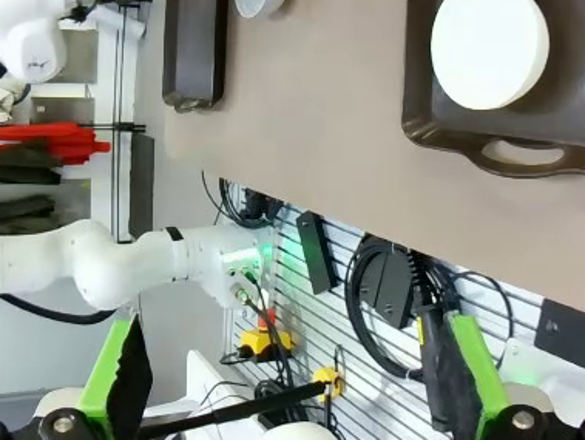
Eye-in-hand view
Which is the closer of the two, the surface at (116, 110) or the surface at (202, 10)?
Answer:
That would be the surface at (202, 10).
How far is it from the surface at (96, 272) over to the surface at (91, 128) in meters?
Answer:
I'd say 3.21 meters.
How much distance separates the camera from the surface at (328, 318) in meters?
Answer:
1.00 meters, roughly.
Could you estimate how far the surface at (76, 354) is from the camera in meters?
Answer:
The surface at (76, 354) sits about 4.31 meters away.
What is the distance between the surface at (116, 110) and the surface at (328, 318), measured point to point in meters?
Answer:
Approximately 3.41 meters.
